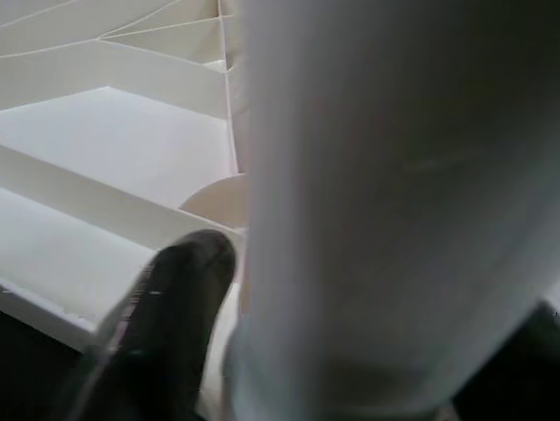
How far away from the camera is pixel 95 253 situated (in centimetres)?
13.2

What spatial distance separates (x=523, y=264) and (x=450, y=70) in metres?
0.035

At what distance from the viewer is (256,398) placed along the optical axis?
2.75 inches

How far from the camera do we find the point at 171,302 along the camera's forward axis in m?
0.065

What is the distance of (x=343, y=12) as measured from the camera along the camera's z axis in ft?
0.144

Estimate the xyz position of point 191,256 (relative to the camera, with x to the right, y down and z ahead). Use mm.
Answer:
(-17, 9, 74)

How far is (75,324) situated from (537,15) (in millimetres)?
118

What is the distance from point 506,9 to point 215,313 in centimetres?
6.5

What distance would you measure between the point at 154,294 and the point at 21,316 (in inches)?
2.91

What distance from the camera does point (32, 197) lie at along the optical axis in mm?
148

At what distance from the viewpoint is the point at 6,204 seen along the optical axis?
0.480ft

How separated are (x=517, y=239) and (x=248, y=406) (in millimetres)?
54

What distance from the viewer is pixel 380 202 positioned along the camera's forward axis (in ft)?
0.162

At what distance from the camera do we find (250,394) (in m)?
0.071

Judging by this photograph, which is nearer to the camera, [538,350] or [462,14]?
[462,14]

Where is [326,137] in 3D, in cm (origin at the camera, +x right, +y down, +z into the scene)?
(0.6, -0.9, 4.9)

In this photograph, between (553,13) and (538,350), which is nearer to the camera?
(553,13)

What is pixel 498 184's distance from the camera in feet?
0.175

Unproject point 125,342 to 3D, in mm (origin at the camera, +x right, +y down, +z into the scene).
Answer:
(-23, 20, 58)
